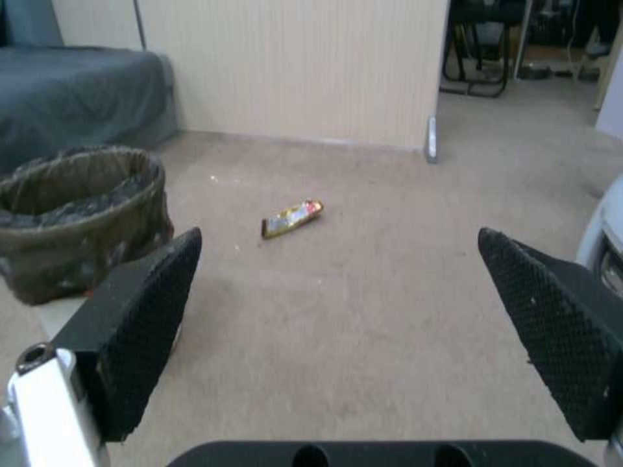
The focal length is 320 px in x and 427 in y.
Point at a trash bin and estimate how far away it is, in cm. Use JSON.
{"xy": [83, 211], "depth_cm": 42.3}
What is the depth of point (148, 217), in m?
0.475
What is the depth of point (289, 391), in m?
0.541
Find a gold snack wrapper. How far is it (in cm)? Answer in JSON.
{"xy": [299, 215], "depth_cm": 96.1}
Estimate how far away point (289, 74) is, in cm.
145.7
